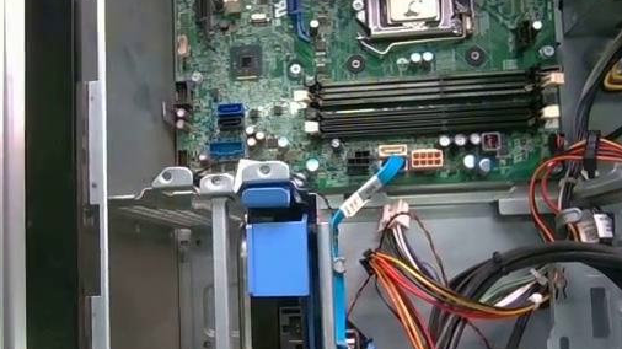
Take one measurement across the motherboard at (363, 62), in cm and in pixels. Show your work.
Actual span: about 24.7 cm
Edges: (176, 62), (557, 62)
Apparent span = 557 - 176 = 381 px
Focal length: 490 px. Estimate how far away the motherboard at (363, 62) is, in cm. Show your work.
Distance = focal length * actual span / apparent span = 490 * 24.7 / 381 = 31.8 cm
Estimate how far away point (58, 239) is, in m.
0.166
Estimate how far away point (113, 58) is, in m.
0.242
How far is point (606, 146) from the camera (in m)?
0.264
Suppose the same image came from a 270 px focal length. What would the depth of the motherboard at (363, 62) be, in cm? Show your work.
Distance = focal length * actual span / apparent span = 270 * 24.7 / 381 = 17.5 cm
